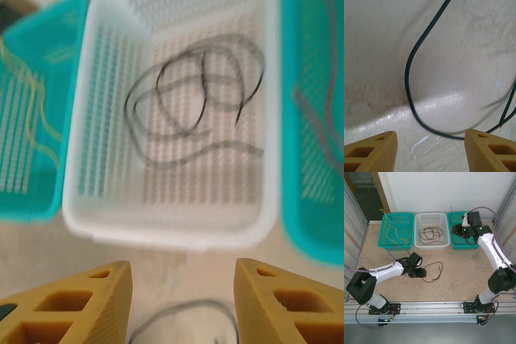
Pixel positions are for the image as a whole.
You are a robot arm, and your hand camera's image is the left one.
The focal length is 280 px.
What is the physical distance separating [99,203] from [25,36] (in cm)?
38.4

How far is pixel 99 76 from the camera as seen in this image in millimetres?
403

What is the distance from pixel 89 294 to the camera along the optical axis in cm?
7.1

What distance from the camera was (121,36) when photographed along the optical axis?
16.88 inches

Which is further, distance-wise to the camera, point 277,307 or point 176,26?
point 176,26

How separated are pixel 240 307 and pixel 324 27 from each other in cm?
30.5

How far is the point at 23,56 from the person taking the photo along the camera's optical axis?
0.571 metres

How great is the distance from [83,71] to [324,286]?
394mm

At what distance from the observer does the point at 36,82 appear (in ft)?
1.956

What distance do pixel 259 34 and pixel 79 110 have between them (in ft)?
0.840

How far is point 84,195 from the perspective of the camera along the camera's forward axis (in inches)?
14.56

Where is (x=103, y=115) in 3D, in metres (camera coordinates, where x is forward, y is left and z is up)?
(0.403, 0.097, 0.080)

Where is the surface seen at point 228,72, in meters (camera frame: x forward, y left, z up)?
(0.375, -0.076, 0.133)

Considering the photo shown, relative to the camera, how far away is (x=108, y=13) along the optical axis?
411 millimetres

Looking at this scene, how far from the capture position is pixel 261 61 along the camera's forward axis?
1.151ft

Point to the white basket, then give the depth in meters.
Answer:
(168, 229), 0.272 meters

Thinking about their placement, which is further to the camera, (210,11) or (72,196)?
(210,11)

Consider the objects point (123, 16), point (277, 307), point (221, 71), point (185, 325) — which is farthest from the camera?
point (123, 16)
